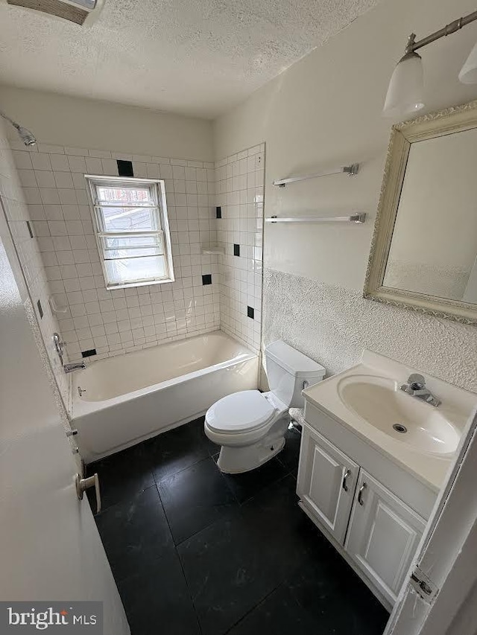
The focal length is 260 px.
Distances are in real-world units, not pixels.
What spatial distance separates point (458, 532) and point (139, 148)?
2587 millimetres

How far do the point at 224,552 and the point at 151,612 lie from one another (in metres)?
0.36

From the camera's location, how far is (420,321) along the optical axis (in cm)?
116

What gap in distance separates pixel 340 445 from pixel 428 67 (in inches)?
58.9

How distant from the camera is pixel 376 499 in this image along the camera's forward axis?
1.01 meters

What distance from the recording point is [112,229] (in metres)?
2.21

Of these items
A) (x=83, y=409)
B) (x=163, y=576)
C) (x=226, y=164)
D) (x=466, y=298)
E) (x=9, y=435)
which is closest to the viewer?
(x=9, y=435)

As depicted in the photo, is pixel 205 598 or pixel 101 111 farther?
pixel 101 111

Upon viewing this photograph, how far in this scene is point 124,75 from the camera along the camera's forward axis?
1528 mm

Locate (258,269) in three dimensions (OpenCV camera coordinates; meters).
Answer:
(0.16, -0.39, 2.09)

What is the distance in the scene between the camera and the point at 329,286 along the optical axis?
1.53 metres

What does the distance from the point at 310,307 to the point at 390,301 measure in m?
0.52

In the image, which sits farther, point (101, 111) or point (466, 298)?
point (101, 111)

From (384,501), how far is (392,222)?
1.14 m

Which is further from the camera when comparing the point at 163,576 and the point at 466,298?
the point at 163,576

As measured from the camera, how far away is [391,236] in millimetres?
1203

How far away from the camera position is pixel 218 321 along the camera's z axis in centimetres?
289

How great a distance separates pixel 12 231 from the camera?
1227mm

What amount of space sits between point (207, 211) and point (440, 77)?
72.1 inches

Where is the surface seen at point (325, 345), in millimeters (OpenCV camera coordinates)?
(542, 172, 1642)

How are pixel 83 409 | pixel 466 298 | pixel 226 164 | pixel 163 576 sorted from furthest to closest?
pixel 226 164 → pixel 83 409 → pixel 163 576 → pixel 466 298

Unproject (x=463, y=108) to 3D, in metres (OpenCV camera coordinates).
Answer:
(0.78, -0.72, 0.91)

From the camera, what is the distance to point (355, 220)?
1.28m
